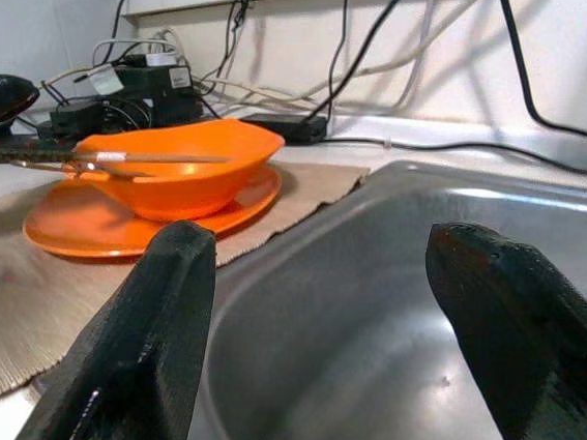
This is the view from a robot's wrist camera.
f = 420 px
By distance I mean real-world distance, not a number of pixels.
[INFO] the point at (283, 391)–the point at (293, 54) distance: 47 cm.
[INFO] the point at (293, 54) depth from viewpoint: 61 cm.
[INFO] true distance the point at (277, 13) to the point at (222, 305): 50 cm.
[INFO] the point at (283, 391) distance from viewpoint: 33 cm.
